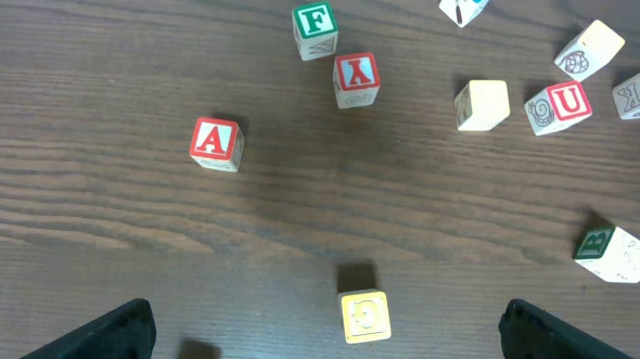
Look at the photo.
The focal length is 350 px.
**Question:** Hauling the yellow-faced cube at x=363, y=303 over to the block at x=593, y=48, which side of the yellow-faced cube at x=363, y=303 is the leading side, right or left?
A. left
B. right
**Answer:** B.

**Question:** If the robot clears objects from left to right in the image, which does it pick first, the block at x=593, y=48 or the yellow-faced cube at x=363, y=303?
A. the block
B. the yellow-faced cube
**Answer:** B.

